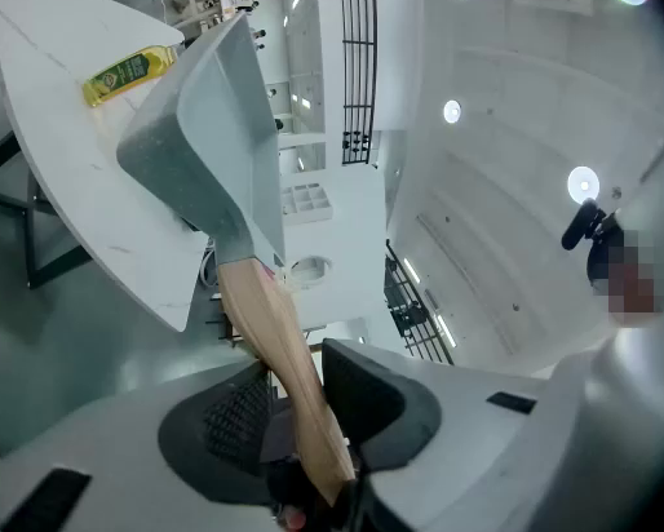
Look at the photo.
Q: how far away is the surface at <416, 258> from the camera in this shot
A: ~6.14 m
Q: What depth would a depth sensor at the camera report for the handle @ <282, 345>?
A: ~0.09 m
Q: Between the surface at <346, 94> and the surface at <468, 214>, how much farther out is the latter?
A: ~0.85 m
